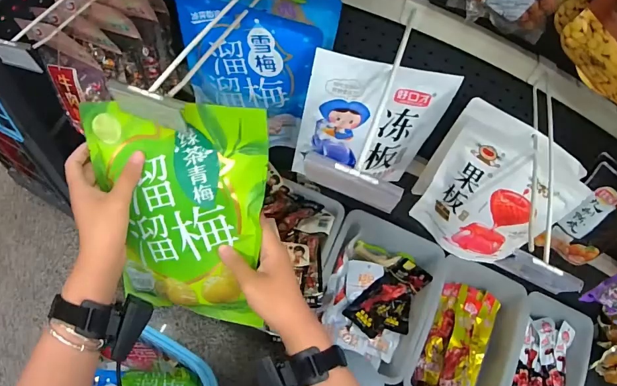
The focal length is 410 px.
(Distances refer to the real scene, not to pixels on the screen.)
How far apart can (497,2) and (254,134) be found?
0.265 metres

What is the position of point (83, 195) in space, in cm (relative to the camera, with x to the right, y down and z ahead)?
(-21.6, 0.2, 35.4)

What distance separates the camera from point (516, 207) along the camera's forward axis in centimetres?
47.4

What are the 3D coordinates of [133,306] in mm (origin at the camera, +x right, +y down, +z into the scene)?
(-174, 116, 374)

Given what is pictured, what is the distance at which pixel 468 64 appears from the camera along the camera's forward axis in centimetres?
53.8

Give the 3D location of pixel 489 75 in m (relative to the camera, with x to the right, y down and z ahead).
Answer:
(0.263, -0.165, 0.529)

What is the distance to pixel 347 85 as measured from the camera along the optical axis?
1.479 ft

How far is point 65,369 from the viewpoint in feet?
0.968

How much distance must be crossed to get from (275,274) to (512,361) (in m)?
0.673

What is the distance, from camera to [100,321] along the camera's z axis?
33.4cm

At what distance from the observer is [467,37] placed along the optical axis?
46.4 cm

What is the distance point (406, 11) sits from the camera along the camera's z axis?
18.23 inches

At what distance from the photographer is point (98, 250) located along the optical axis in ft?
1.105

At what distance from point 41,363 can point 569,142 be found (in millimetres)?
722

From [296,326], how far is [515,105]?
44.1 centimetres

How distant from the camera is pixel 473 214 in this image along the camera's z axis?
51.1 centimetres
